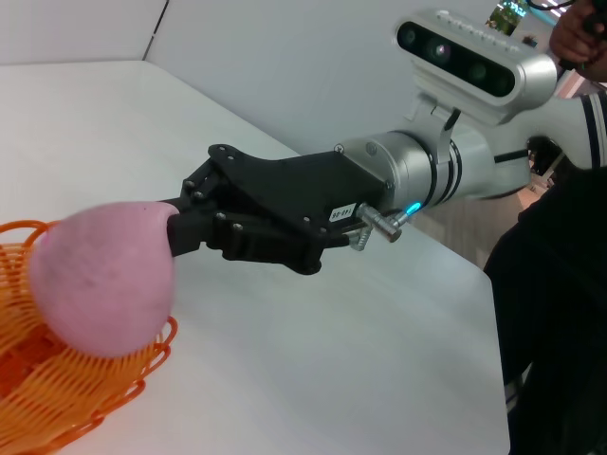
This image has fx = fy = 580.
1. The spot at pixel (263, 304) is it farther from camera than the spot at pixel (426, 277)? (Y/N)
N
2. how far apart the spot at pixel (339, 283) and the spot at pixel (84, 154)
10.5 inches
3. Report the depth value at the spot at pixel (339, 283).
22.2 inches
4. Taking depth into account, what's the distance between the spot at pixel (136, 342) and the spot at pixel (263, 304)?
8.9 inches
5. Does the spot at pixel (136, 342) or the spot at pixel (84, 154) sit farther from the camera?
The spot at pixel (84, 154)
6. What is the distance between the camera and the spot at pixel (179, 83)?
33.4 inches
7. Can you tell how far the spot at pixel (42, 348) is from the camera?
11.9 inches
